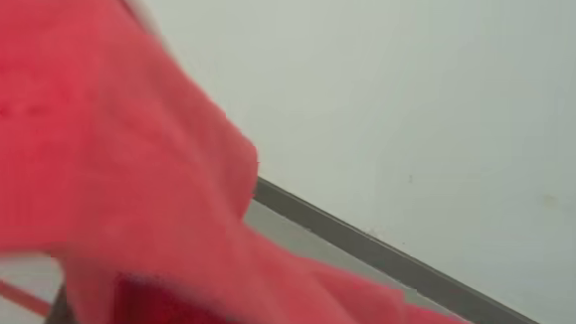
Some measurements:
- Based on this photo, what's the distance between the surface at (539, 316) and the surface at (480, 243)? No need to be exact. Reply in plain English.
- Roughly 91 mm in a straight line.
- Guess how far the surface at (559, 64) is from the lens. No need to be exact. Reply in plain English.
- 424 mm, roughly.
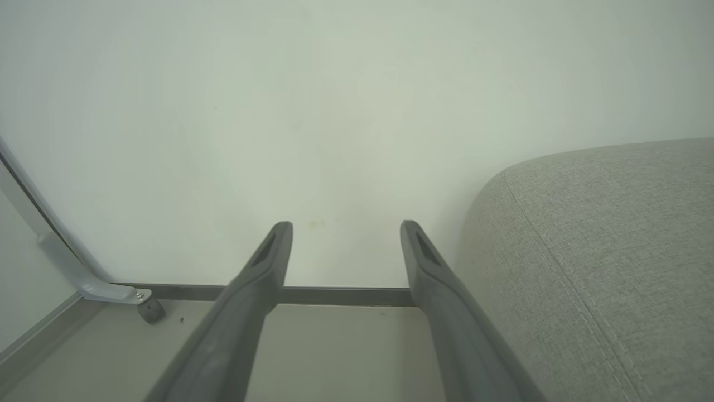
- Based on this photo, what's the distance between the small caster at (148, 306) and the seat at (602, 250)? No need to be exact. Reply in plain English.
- Roughly 770 mm in a straight line.
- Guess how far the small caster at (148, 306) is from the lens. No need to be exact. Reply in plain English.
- 583 mm, roughly.
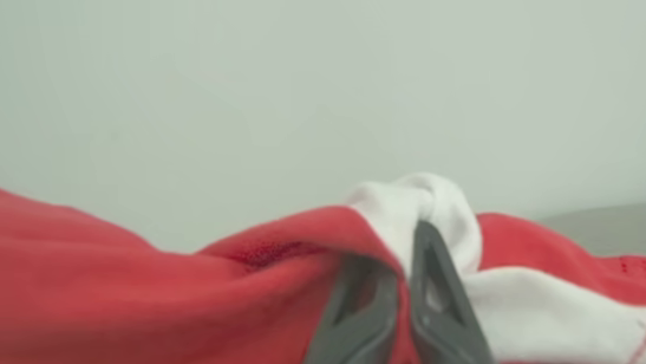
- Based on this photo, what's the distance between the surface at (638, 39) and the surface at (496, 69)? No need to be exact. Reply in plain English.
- Roughly 212 mm in a straight line.
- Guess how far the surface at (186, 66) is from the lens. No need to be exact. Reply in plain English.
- 474 mm, roughly.
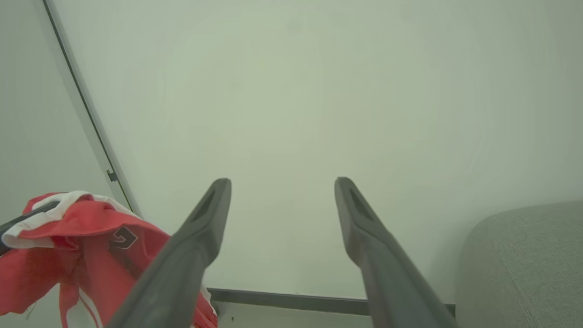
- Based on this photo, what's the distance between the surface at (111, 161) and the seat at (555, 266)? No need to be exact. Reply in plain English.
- Roughly 960 mm in a straight line.
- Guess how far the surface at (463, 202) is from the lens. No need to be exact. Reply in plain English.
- 492 mm, roughly.
